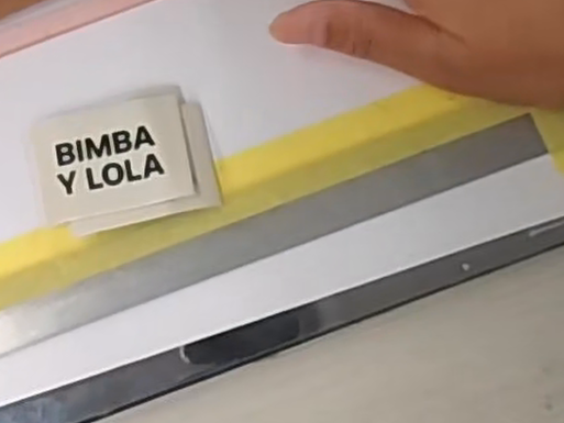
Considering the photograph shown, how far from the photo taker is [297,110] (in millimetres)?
305

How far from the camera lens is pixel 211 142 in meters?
0.299

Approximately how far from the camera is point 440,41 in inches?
10.96

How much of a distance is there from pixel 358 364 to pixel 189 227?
0.266 feet

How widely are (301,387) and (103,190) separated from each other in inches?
4.10

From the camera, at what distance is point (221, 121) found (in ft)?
0.989

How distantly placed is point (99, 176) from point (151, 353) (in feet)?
0.221

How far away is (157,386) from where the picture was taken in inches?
11.27

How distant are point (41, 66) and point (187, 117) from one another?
61 millimetres

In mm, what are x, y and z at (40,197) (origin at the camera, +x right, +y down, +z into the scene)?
(-91, -5, 286)

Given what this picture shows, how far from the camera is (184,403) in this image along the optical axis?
30.3 centimetres

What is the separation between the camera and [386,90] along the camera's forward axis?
306 mm

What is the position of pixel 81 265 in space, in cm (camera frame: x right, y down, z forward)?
(-7.4, 2.0, 28.5)

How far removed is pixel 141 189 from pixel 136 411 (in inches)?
3.39

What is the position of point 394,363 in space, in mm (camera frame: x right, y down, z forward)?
(39, 56, 310)

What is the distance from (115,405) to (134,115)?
0.350ft

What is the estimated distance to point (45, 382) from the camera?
0.280 meters

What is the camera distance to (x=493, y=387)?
0.314m
